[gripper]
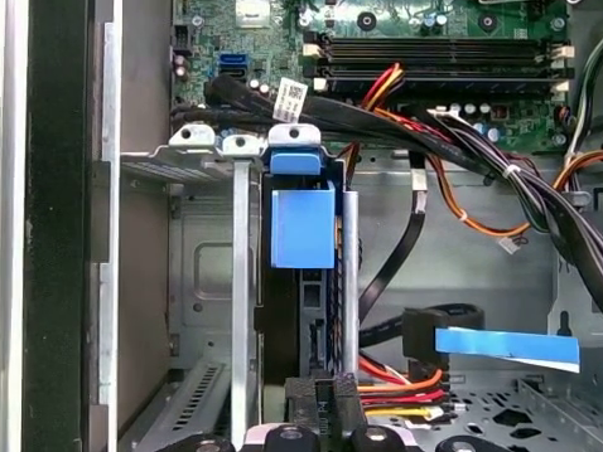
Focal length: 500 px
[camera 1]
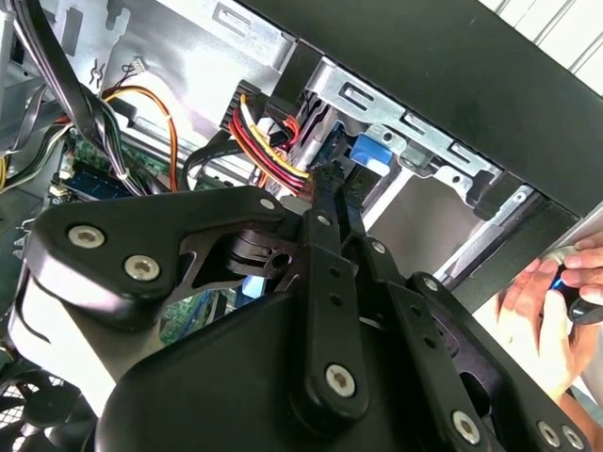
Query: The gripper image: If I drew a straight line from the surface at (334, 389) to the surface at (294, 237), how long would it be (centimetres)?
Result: 4.9 cm
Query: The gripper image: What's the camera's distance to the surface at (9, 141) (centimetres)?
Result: 31.9 cm
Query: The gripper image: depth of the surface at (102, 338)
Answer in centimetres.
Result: 15.7 cm
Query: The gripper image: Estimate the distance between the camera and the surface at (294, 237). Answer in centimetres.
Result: 16.6 cm
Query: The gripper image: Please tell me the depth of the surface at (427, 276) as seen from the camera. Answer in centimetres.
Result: 32.5 cm
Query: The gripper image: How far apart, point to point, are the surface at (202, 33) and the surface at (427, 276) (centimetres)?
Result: 20.9 cm
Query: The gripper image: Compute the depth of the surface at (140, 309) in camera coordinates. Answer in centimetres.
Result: 25.2 cm
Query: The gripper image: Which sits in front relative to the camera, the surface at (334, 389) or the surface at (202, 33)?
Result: the surface at (334, 389)
